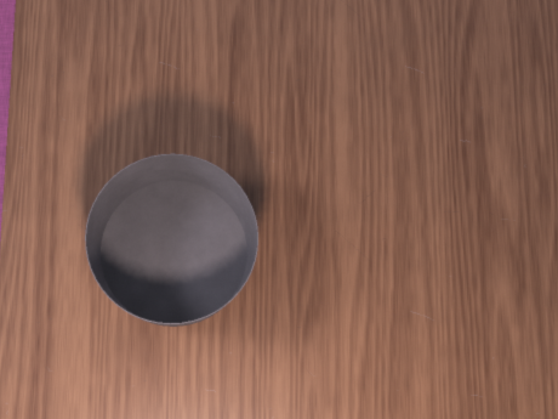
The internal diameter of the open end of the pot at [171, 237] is 217 mm.
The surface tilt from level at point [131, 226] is 0°.
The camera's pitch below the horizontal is 76°.
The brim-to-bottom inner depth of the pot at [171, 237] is 107 mm.
